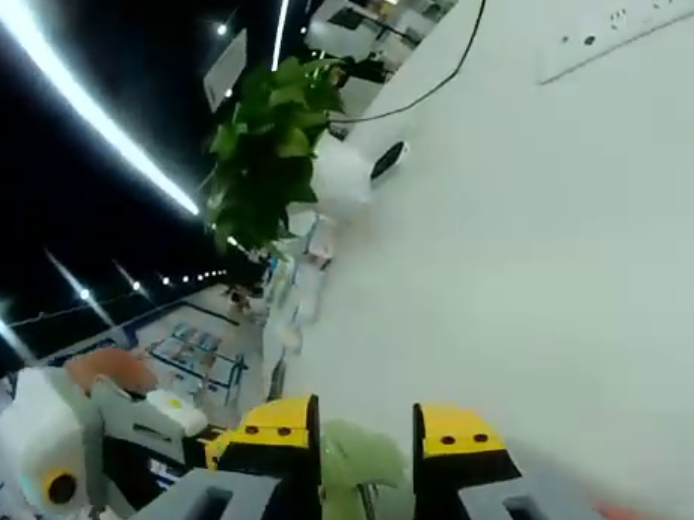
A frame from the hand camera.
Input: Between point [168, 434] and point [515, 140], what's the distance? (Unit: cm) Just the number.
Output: 29.5
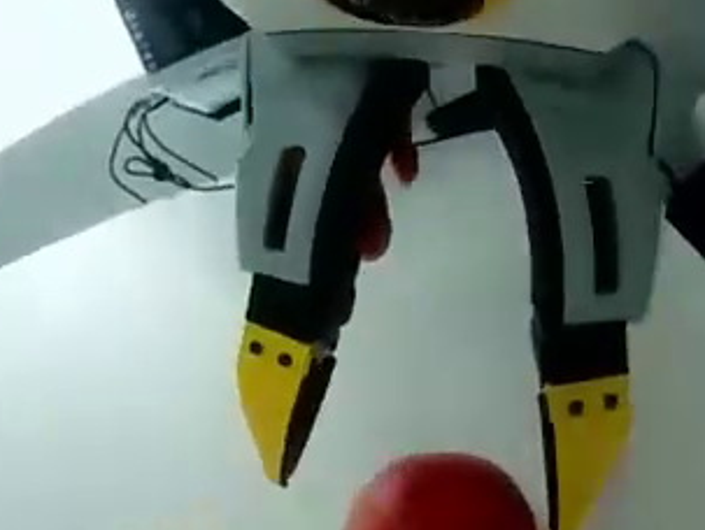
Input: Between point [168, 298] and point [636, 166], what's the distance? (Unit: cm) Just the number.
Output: 37.0
